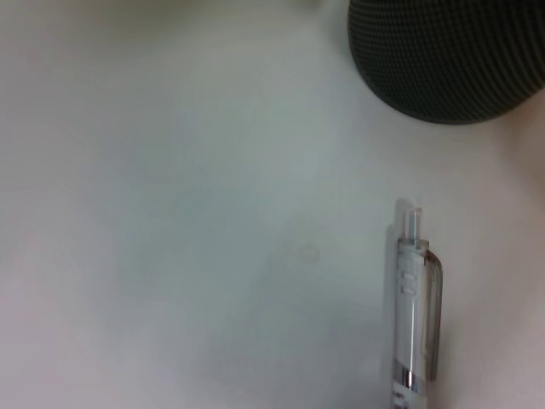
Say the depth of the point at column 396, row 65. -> Around 16.1 centimetres.
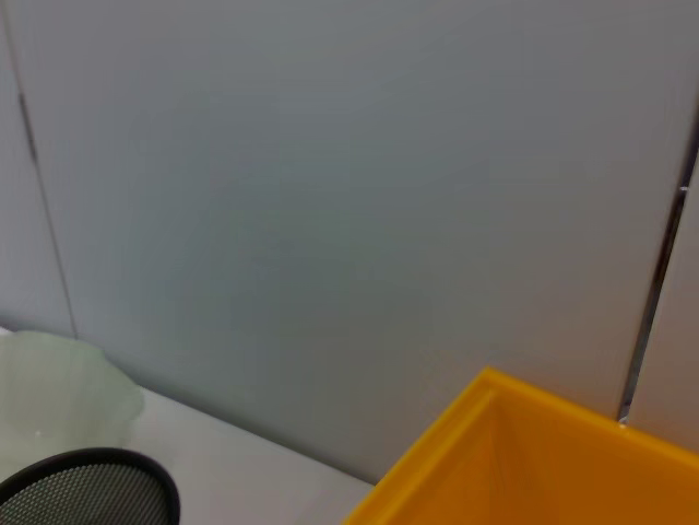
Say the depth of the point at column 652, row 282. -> Around 28.1 centimetres.
